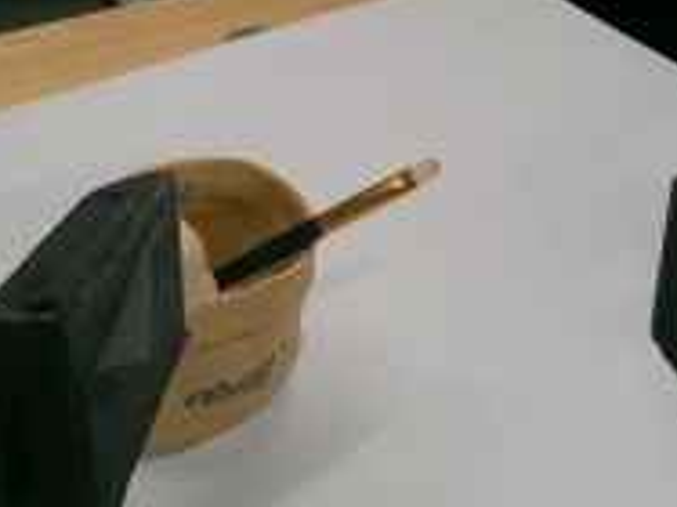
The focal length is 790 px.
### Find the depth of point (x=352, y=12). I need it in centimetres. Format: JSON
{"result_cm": 54.8}

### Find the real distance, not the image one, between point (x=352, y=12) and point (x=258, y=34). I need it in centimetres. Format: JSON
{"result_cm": 7.9}

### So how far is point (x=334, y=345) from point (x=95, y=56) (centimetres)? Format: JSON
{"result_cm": 26.8}

